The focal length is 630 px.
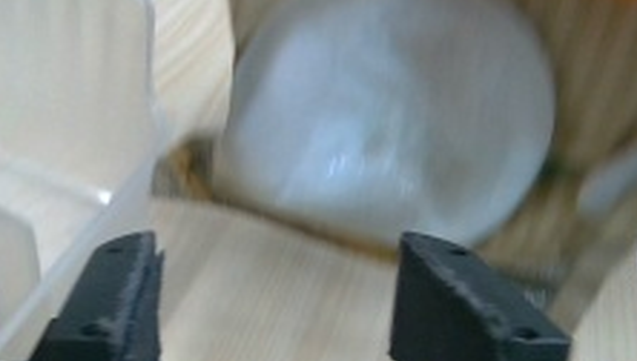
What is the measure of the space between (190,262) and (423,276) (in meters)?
0.163

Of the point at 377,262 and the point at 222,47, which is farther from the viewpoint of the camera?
the point at 222,47

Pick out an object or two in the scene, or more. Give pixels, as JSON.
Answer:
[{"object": "bag", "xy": [480, 73]}]

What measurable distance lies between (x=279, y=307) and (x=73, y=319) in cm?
17.1

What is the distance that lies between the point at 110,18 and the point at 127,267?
15.8 cm

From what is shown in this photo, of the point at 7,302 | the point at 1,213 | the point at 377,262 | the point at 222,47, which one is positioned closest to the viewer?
the point at 7,302

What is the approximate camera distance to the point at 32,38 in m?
0.232

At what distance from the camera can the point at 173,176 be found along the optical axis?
27.1 cm

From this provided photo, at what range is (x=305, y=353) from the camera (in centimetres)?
22.6

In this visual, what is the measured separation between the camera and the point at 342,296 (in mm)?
253

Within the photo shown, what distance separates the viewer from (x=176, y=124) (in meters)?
0.307

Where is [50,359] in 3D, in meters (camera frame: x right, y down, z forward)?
(-0.031, 0.021, 0.067)

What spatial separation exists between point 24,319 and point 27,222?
0.089 meters

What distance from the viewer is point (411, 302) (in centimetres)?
10.1

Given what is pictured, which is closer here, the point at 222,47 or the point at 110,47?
the point at 110,47

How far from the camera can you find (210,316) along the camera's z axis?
0.745 ft

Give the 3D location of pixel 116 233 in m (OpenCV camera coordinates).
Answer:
(-0.071, 0.018, 0.209)

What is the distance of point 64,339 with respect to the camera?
6.7 cm
